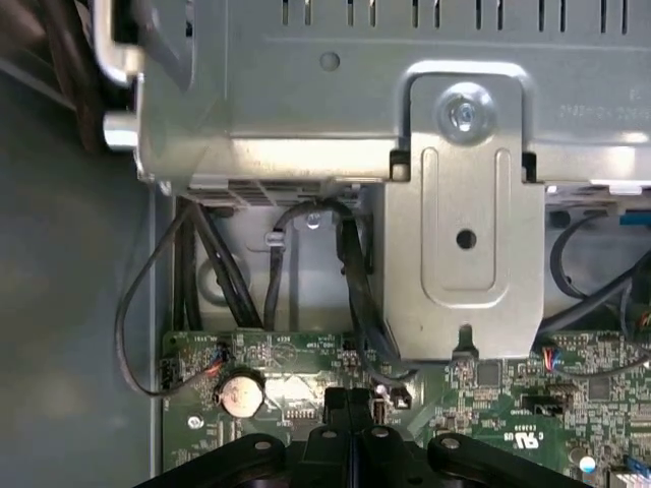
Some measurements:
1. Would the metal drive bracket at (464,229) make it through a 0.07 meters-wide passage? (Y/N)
Y
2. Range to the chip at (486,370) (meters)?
0.202 meters
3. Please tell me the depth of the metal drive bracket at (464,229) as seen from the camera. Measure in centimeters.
11.8 centimeters
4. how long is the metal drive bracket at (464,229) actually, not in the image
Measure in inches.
2.9 inches
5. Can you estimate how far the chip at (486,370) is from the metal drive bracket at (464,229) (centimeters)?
11.5 centimeters
